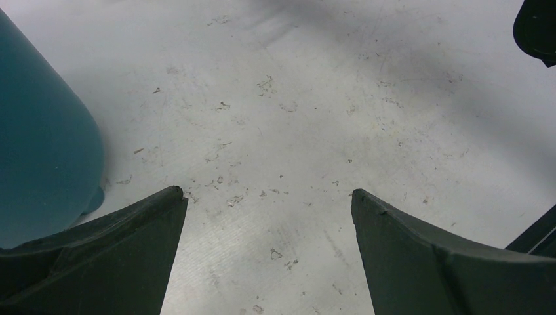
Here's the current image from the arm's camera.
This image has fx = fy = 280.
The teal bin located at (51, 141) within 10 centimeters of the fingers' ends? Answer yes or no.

No.

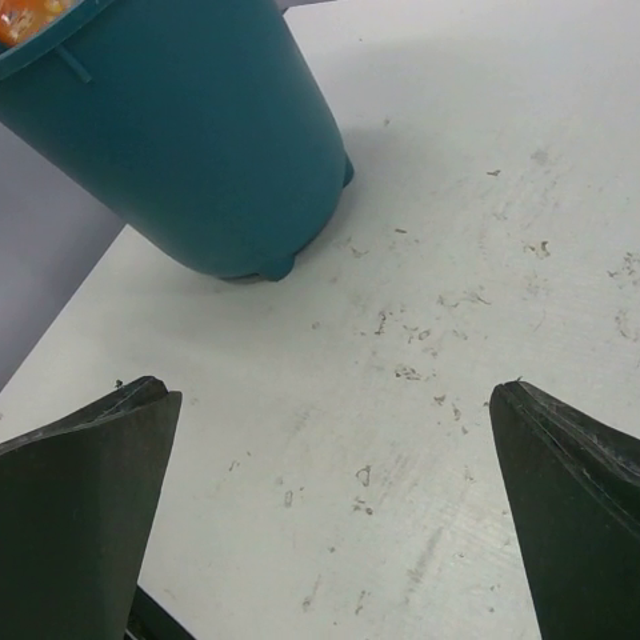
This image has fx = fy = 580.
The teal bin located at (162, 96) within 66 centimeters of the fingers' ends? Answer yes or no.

Yes.

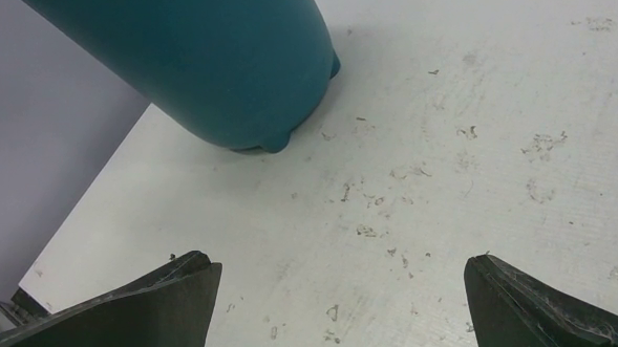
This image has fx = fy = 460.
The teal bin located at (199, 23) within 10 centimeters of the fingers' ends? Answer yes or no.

No.

